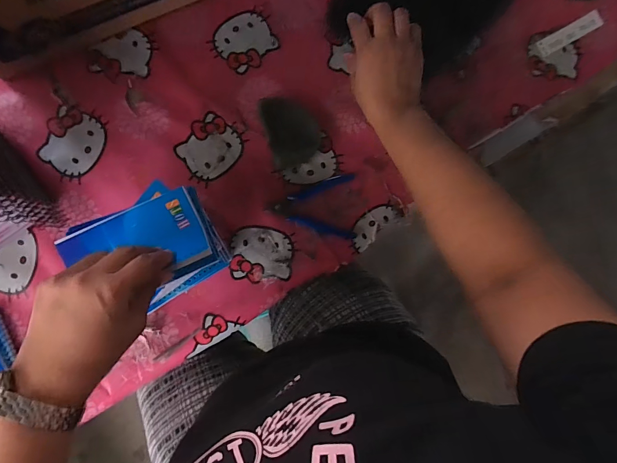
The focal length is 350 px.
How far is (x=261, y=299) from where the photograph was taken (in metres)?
0.437

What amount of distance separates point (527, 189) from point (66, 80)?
1.265 m

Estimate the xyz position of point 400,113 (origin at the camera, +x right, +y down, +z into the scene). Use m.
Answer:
(0.103, -0.132, 0.394)

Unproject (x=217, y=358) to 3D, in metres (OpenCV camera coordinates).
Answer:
(-0.130, 0.181, 0.490)

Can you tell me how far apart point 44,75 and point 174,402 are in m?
0.442

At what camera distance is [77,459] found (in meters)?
1.005

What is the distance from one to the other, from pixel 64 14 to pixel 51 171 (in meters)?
0.178

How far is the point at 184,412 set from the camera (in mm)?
442

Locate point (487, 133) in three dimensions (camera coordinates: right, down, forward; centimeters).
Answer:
(24.8, -13.6, 49.6)

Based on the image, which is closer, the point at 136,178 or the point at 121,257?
the point at 121,257

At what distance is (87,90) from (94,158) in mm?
86

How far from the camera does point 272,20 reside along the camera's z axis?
18.31 inches

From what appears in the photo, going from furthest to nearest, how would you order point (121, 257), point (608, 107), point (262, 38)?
1. point (608, 107)
2. point (262, 38)
3. point (121, 257)

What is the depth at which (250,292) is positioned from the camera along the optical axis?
0.438m

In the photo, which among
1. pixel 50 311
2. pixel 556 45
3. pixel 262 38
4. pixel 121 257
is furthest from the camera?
pixel 556 45

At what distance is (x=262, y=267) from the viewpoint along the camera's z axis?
44.6cm

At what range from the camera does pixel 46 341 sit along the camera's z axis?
0.772 ft

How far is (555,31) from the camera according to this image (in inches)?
20.52

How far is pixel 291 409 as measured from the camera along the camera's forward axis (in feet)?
0.759

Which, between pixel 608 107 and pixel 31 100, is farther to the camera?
pixel 608 107

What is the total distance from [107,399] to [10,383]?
0.680 ft

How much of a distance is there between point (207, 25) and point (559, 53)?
1.641 feet

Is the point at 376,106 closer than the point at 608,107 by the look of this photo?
Yes
